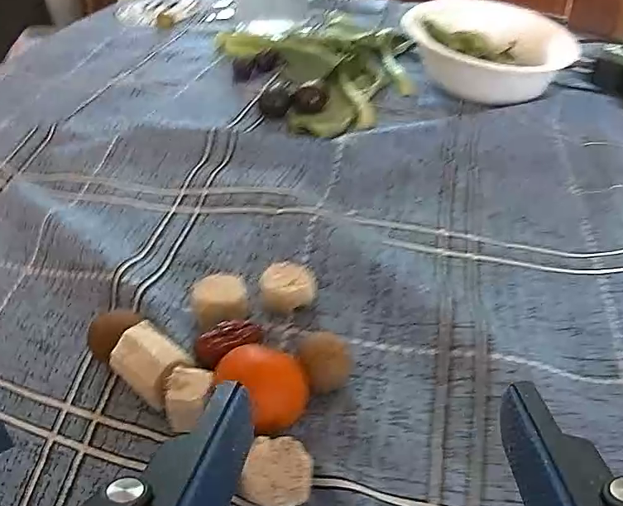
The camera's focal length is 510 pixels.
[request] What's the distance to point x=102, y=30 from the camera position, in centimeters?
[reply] approximately 53cm
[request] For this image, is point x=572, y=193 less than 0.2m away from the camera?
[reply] no
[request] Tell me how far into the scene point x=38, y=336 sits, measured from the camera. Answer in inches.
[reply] approximately 8in
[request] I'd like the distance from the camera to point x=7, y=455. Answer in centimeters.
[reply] approximately 17cm
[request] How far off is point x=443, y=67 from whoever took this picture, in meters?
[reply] approximately 0.37m
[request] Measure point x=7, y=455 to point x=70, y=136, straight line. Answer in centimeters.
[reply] approximately 25cm
